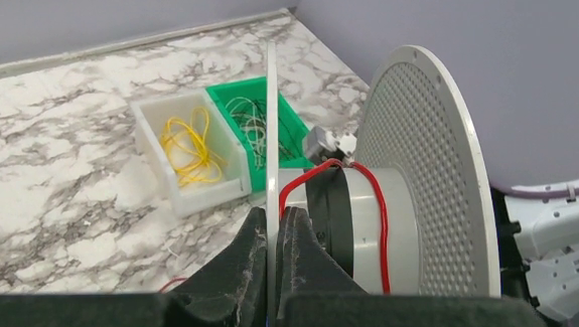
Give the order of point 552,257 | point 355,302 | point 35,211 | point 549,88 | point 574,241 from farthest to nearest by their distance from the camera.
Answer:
point 549,88 > point 35,211 > point 552,257 > point 574,241 > point 355,302

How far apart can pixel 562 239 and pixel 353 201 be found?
342 millimetres

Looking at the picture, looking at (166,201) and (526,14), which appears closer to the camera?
(166,201)

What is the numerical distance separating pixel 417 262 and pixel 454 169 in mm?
46

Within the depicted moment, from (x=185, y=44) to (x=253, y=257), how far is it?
0.848 meters

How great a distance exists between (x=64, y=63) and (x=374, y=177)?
726mm

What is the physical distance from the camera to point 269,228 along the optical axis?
11.9 cm

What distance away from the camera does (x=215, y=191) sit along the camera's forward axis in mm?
629

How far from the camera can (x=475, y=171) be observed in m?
0.138

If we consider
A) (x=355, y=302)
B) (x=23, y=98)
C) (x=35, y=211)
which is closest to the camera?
(x=355, y=302)

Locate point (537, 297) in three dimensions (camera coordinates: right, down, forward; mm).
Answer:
(305, 165, 524)

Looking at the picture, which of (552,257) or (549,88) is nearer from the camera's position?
(552,257)

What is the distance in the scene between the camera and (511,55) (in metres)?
0.772

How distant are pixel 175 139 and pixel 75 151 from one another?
14.7cm

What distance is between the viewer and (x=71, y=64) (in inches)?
29.86

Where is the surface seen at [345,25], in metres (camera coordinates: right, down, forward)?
(0.134, -0.324, 1.020)

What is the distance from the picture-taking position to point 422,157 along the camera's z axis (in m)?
0.175

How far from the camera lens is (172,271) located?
58.1 cm

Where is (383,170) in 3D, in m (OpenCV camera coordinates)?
(0.044, 0.003, 0.205)

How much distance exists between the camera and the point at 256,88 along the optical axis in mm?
753

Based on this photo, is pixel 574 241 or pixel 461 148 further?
pixel 574 241

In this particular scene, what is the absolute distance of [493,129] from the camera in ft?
2.770

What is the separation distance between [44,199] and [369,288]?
21.65 inches
